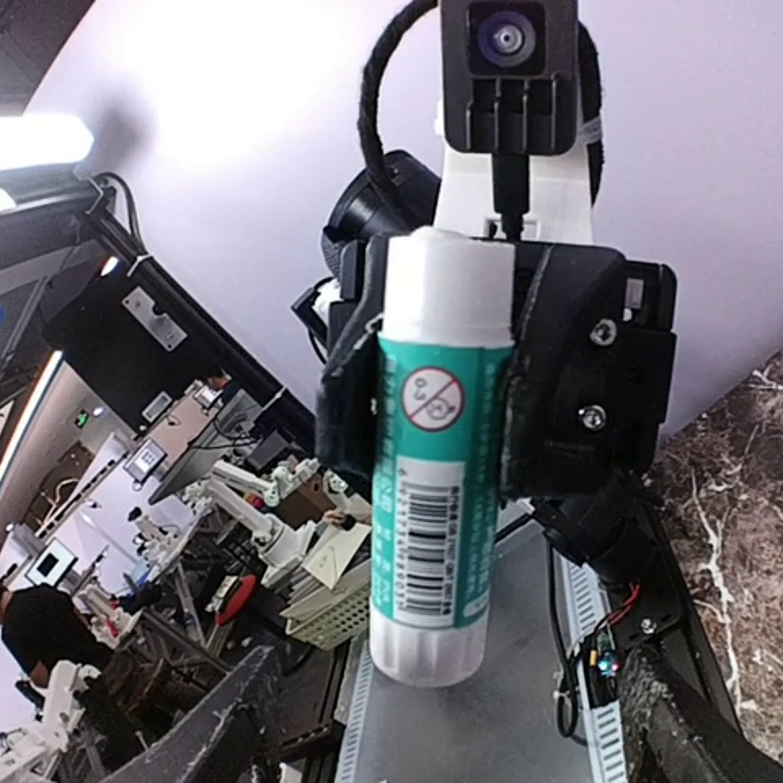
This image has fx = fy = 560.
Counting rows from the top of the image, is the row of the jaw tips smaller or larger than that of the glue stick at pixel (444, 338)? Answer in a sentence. The row number is larger for the jaw tips.
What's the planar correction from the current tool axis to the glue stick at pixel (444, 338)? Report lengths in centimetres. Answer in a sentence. In gripper coordinates, pointing the fingers straight at the glue stick at pixel (444, 338) calls for a shift of 0.1 centimetres left and 5.8 centimetres up.
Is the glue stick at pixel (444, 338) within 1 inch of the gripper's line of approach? no
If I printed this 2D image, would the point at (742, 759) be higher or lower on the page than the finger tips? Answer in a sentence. The point at (742, 759) is lower in the 2D image.
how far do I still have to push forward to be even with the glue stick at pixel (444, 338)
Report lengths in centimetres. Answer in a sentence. Along the tool axis, the glue stick at pixel (444, 338) sits beyond the tool tip by 1.9 centimetres.
